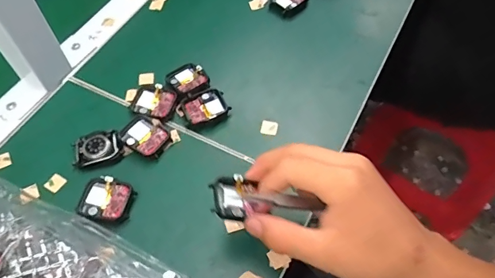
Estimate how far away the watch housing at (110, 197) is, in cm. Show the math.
Opposite edges: (83, 191), (130, 211)
Actual size ~ 4.5 cm
Size in pixels = sqrt((130 - 83)**2 + (211 - 191)**2) = 51 px
Focal length ~ 410 px
Distance from the camera = focal length * actual size / size in pixels = 410 * 4.5 / 51 = 36.2 cm
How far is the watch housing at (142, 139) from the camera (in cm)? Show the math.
Opposite edges: (128, 123), (163, 151)
Actual size ~ 4.4 cm
Size in pixels = sqrt((163 - 128)**2 + (151 - 123)**2) = 45 px
Distance from the camera = focal length * actual size / size in pixels = 410 * 4.4 / 45 = 40.1 cm
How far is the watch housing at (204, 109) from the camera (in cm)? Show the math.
Opposite edges: (180, 117), (223, 93)
Actual size ~ 5.0 cm
Size in pixels = sqrt((223 - 180)**2 + (117 - 93)**2) = 49 px
Distance from the camera = focal length * actual size / size in pixels = 410 * 5.0 / 49 = 41.8 cm
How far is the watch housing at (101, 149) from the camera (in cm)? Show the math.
Opposite edges: (74, 157), (123, 143)
Actual size ~ 4.8 cm
Size in pixels = sqrt((123 - 74)**2 + (157 - 143)**2) = 51 px
Distance from the camera = focal length * actual size / size in pixels = 410 * 4.8 / 51 = 38.6 cm
